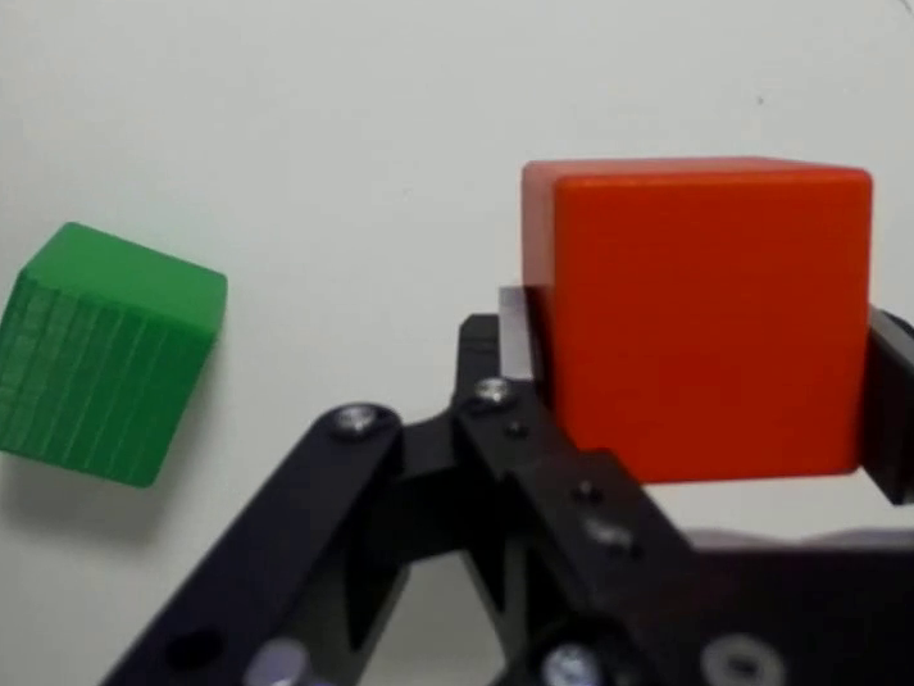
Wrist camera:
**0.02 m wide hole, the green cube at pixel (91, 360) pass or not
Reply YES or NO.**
NO.

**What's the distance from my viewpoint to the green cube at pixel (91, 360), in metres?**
0.222 m.

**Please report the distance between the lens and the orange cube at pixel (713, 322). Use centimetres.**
14.1 cm.

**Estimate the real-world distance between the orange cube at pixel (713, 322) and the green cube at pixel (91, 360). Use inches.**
6.3 in.

